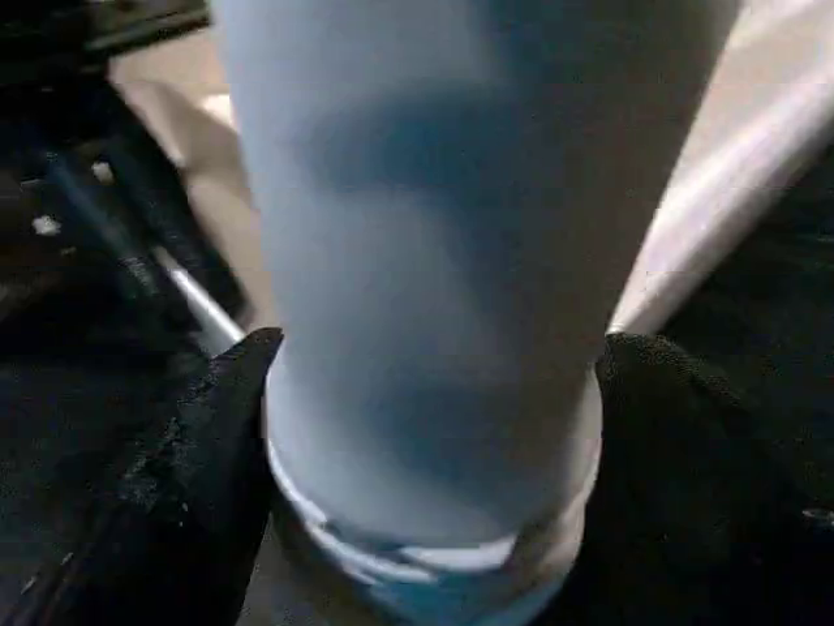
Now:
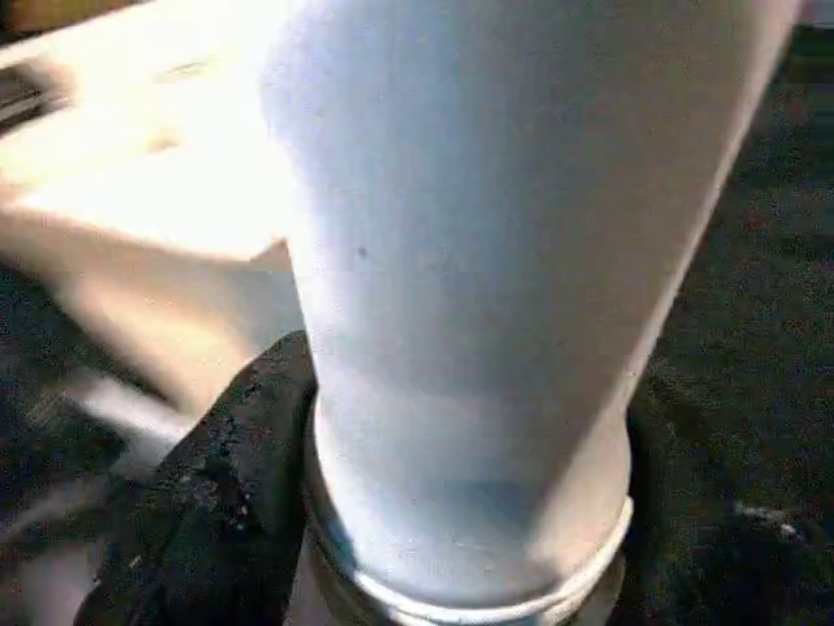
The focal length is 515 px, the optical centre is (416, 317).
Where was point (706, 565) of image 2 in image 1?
on the gripper
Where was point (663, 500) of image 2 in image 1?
on the gripper
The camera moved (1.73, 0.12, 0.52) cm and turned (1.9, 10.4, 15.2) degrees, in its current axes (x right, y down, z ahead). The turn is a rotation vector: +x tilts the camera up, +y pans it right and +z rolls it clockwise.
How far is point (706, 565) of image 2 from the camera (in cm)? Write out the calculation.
Match in image 1: it moves with the camera, so can't triangulate
Depth by eye ≈ 6.1 cm
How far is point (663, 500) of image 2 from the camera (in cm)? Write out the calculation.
Match in image 1: it moves with the camera, so can't triangulate
Depth by eye ≈ 6.8 cm
